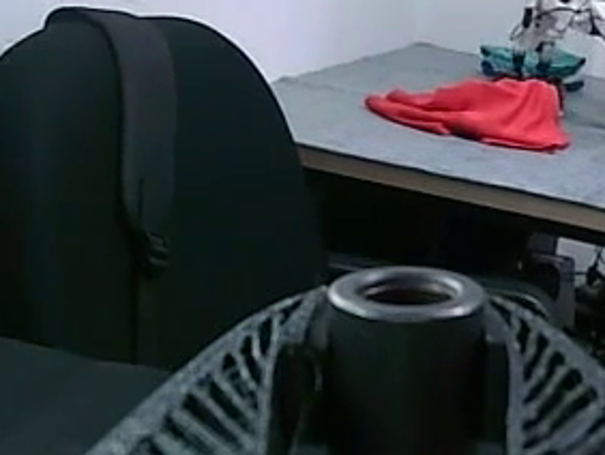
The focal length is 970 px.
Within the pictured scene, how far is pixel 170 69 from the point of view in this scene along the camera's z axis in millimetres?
760

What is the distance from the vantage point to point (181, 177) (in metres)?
0.78

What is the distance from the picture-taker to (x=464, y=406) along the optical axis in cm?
12.4

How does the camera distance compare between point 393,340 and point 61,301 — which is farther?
point 61,301

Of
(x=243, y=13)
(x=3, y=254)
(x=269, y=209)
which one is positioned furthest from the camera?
(x=243, y=13)

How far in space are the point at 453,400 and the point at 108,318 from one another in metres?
0.60

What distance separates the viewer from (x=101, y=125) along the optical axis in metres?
0.70

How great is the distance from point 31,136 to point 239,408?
56.2cm

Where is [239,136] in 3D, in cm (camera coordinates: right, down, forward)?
(-5.5, -8.0, 86.0)

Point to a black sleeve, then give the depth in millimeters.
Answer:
(400,404), 122 millimeters

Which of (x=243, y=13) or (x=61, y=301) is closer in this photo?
(x=61, y=301)

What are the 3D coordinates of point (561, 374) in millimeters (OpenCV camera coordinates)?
(30, 17, 113)

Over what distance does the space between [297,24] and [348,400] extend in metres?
1.26

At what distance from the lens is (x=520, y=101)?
1284 millimetres

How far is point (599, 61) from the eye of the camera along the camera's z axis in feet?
6.06

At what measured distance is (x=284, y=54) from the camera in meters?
1.33

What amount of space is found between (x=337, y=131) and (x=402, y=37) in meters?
0.71

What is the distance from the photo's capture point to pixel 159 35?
769mm
